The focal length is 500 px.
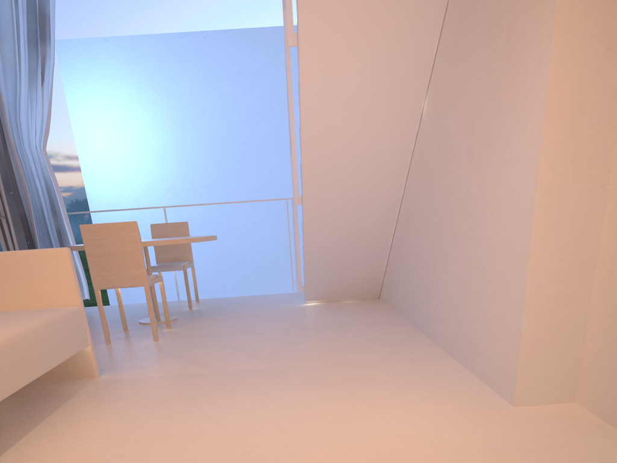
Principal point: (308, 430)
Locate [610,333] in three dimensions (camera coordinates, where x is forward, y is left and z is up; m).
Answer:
(0.88, -0.53, 0.17)

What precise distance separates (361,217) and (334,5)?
75cm

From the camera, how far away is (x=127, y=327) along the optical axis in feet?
6.63

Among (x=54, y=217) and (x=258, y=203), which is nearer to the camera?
(x=54, y=217)

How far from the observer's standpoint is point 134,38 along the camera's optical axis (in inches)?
286

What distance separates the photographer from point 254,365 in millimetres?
1425

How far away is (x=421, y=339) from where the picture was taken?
1.60 meters

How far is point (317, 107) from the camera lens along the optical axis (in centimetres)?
144

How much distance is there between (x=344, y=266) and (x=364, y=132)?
67 centimetres

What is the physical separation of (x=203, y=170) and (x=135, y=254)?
7283mm

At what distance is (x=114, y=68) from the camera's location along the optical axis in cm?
739

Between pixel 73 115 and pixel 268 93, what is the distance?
301cm

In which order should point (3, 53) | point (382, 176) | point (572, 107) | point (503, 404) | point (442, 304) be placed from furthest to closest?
point (3, 53) → point (382, 176) → point (442, 304) → point (503, 404) → point (572, 107)

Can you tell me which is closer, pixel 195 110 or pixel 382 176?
pixel 382 176

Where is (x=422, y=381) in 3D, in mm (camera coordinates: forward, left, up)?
(1192, -273, 118)

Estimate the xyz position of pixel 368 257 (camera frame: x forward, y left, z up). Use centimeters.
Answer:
(212, -26, 74)

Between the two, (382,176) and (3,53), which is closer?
(382,176)

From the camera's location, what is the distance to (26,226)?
2.48 m

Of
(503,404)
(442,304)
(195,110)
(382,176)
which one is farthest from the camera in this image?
(195,110)

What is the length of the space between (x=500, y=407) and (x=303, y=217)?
1.21m

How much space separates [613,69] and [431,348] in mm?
775

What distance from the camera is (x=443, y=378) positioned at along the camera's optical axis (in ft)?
3.96

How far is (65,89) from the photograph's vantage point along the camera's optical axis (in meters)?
7.46
